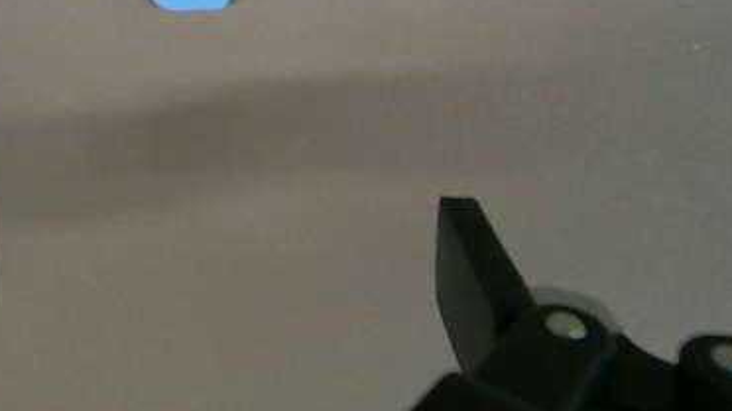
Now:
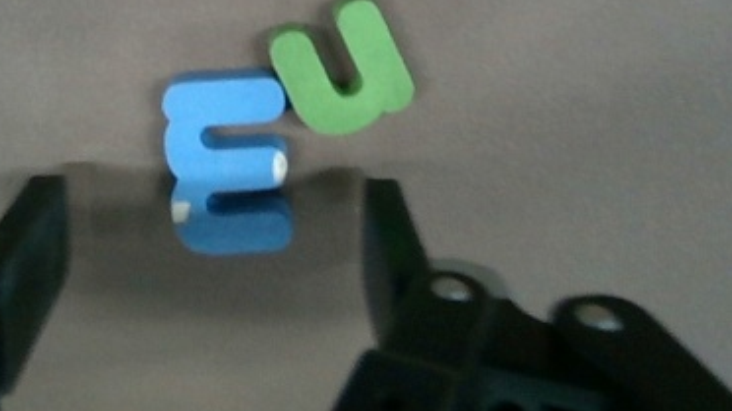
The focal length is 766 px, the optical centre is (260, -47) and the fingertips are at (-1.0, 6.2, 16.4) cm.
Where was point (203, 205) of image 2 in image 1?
out of view
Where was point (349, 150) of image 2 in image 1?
out of view
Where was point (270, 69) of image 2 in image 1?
out of view
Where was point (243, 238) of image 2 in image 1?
out of view
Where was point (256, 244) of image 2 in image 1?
[205, 3]
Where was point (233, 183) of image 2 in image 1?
out of view
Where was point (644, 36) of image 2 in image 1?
out of view
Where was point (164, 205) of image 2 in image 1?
out of view
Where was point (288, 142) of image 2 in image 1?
out of view
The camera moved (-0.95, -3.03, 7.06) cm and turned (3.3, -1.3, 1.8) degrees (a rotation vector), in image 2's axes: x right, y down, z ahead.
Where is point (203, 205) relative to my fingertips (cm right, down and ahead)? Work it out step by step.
Same point in image 1: out of view, so can't triangulate
Depth ≈ 15.1 cm
Right of the camera = (x − centre x) × depth / focal length = (203 − 260) × 15.1 / 766 = -1.1 cm
Down from the camera = (y − centre y) × depth / focal length = (205 − (-47)) × 15.1 / 766 = 5.0 cm
Offset = (right, down, depth) − fingertips = (-1.1, 5.0, 15.1) − (-1.0, 6.2, 16.4) = (-0.1, -1.2, -1.3) cm
Between the fingers? maybe
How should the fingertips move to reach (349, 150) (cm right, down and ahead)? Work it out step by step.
Same point in image 1: out of view, so can't triangulate
Depth ≈ 15.7 cm
Right of the camera = (x − centre x) × depth / focal length = (349 − 260) × 15.7 / 766 = 1.8 cm
Down from the camera = (y − centre y) × depth / focal length = (150 − (-47)) × 15.7 / 766 = 4.0 cm
Offset = (right, down, depth) − fingertips = (1.8, 4.0, 15.7) − (-1.0, 6.2, 16.4) = (2.8, -2.2, -0.7) cm
Between the fingers? no
